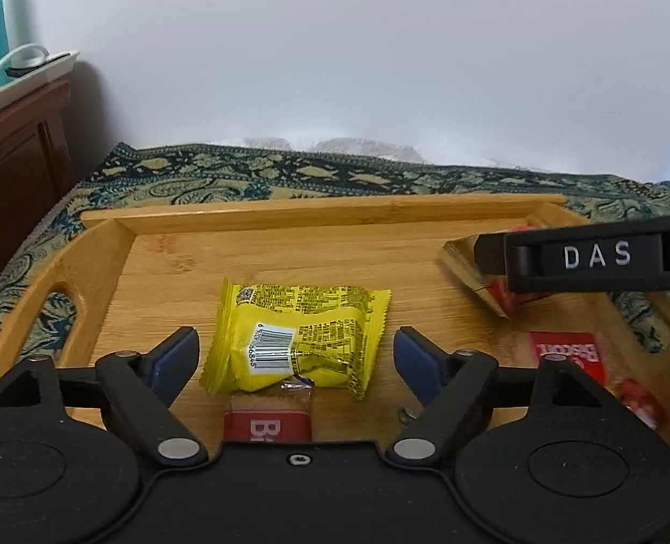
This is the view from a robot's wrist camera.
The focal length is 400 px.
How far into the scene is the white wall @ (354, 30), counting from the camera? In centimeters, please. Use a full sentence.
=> In camera coordinates, the white wall @ (354, 30) has a depth of 37.5 cm.
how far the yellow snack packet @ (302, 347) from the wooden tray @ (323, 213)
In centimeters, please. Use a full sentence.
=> The Euclidean distance from the yellow snack packet @ (302, 347) to the wooden tray @ (323, 213) measures 12.5 cm.
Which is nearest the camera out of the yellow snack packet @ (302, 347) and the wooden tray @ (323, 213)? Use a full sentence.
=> Checking the yellow snack packet @ (302, 347) against the wooden tray @ (323, 213), the one with less depth is the yellow snack packet.
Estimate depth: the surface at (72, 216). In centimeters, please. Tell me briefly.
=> The surface at (72, 216) is at a depth of 30.1 cm.
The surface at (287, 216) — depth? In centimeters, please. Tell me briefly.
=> The surface at (287, 216) is at a depth of 26.6 cm.
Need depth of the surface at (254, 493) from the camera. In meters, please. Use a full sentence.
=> The surface at (254, 493) appears at a camera distance of 0.053 m.
